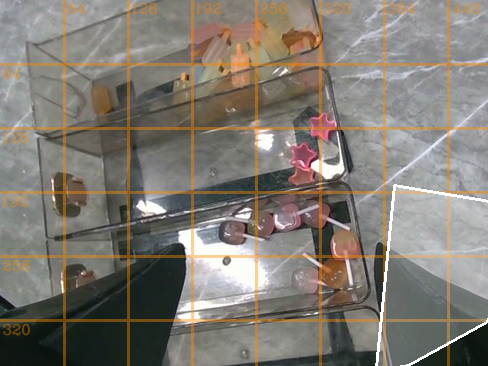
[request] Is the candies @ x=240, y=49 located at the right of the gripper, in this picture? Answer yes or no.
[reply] No.
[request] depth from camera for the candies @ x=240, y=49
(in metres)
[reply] The depth is 0.290m.
